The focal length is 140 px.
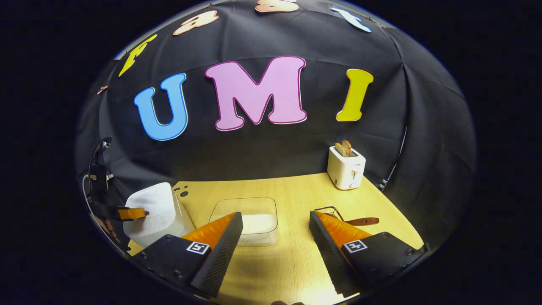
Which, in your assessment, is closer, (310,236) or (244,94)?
(310,236)

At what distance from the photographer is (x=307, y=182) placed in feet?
2.184

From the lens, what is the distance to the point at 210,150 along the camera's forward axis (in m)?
0.568

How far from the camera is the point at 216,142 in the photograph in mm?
541

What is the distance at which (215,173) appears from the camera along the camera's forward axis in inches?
26.29

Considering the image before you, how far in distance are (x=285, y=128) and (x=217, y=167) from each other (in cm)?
39.0

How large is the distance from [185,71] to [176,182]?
0.708 m

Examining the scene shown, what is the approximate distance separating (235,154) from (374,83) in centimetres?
79.3

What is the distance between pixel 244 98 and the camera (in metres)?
0.434

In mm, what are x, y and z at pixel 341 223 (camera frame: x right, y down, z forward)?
(66, 72, 104)

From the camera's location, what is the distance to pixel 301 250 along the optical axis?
30.3cm

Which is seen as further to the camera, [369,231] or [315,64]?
[315,64]

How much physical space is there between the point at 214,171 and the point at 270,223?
16.38 inches

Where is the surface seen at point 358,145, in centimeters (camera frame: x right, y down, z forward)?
(47.0, -6.9, 63.5)

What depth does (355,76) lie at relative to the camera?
412 mm

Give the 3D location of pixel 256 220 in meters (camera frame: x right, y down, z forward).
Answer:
(-0.055, 0.254, 0.436)

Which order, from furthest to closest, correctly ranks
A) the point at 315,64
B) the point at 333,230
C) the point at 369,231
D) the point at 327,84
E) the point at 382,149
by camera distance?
the point at 382,149, the point at 327,84, the point at 315,64, the point at 369,231, the point at 333,230

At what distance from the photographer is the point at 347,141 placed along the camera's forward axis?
600 millimetres

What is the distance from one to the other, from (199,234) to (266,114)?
47.6 centimetres

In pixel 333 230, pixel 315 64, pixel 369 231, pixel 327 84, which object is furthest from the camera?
pixel 327 84

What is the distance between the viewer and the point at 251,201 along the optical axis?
1.403 feet

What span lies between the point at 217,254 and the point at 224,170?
24.83 inches
